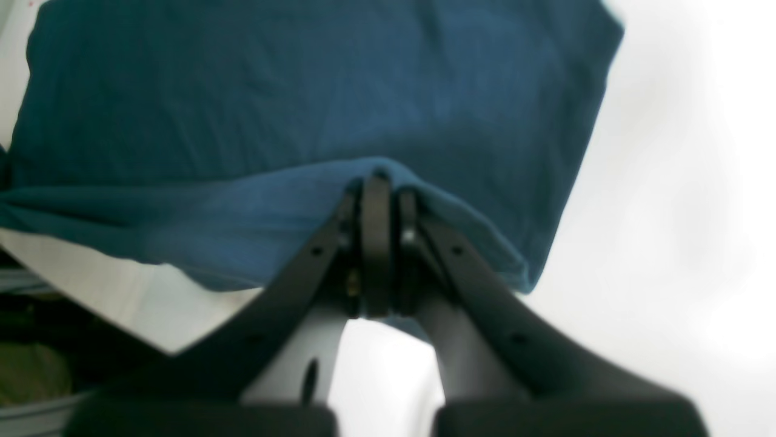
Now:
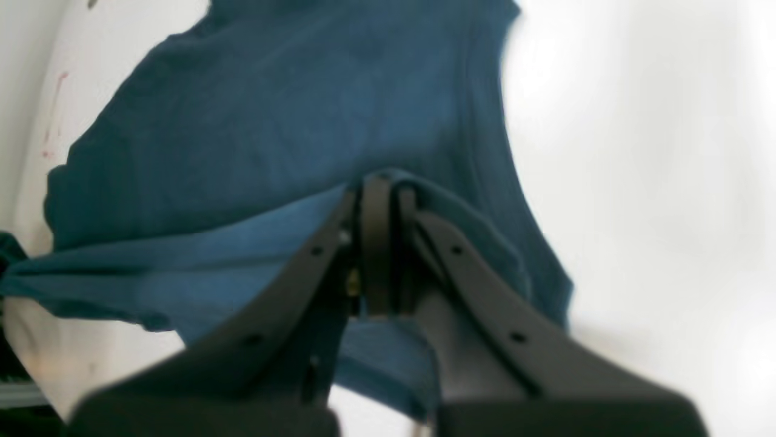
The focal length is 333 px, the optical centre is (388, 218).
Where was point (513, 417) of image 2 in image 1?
on the gripper
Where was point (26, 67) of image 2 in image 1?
out of view
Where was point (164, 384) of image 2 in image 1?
on the gripper
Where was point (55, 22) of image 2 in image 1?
out of view
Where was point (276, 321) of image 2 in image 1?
on the gripper
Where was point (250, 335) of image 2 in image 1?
on the gripper
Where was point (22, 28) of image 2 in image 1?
out of view
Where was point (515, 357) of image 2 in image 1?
on the gripper
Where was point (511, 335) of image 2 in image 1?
on the gripper
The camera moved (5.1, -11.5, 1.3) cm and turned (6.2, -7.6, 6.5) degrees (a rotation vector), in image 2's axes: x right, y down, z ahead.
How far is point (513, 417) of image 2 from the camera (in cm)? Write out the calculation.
Same point in image 1: it moves with the camera, so can't triangulate
Depth ~ 3.8 cm
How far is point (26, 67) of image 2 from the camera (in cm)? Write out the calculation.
Same point in image 1: out of view, so can't triangulate
Depth ~ 61.1 cm
